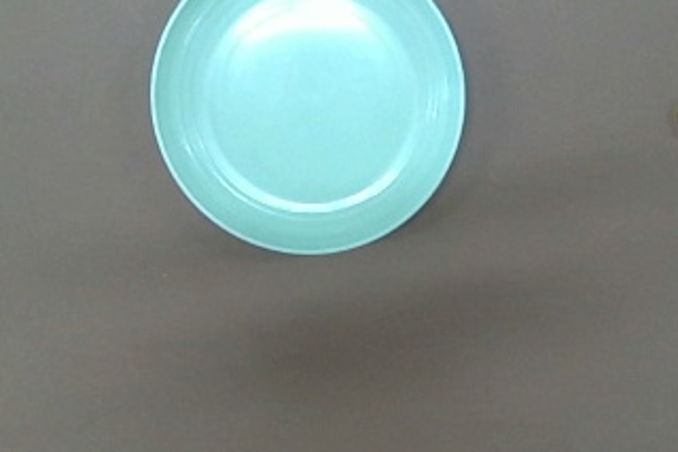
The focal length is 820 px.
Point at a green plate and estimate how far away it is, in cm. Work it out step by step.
Pixel: (308, 83)
Opposite edges: (151, 96), (462, 96)
Apparent span = 462 - 151 = 311 px
Real span ≈ 19.6 cm
Distance = focal length * real span / apparent span = 820 * 19.6 / 311 = 51.7 cm
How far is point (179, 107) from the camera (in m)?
0.527
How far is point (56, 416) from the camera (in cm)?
58.5
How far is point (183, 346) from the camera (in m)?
0.573
